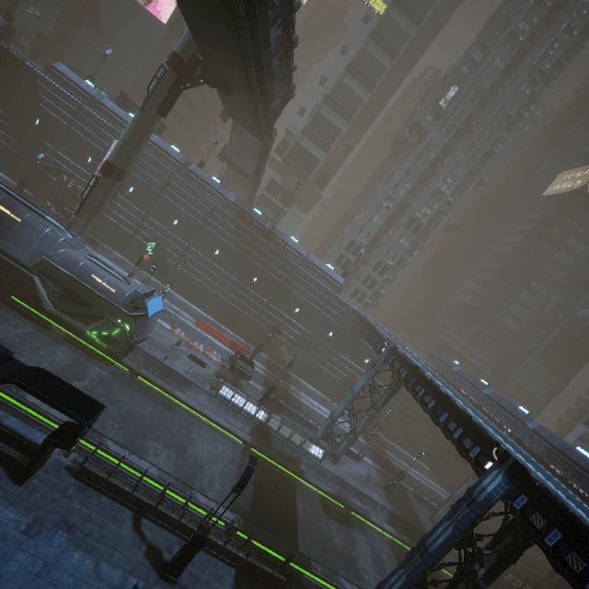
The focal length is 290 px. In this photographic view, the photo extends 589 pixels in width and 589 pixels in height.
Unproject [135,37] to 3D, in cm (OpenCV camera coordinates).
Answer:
(-2242, -3633, 4159)

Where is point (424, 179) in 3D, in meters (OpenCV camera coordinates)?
(22.30, -19.78, 50.44)

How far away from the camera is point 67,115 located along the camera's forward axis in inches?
1302

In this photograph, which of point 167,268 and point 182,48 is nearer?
point 182,48

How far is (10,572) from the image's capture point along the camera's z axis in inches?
361

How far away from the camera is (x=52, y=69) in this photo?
32.6 metres

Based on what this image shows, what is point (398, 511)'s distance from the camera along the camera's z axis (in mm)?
26922

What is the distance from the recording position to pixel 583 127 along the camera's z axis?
5806 centimetres

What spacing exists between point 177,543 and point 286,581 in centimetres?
545

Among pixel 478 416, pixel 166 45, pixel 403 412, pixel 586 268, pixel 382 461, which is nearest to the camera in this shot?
pixel 478 416

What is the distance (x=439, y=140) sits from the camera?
157 ft

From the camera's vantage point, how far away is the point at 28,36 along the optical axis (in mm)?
42469

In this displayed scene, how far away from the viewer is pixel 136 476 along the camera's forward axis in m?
15.2

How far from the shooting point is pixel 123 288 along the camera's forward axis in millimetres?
21812

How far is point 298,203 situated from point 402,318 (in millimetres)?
36420

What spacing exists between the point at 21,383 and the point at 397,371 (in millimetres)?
21372

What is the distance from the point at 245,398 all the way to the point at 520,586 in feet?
107

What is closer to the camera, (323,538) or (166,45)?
(323,538)

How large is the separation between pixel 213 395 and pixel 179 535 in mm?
11093

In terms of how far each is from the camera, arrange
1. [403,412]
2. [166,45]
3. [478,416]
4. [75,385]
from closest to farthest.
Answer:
[478,416] < [75,385] < [403,412] < [166,45]

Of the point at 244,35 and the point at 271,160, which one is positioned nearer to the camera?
the point at 244,35

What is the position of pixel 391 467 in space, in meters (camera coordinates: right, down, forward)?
(11.22, 20.05, 34.03)

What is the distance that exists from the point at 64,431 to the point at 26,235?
1567 centimetres
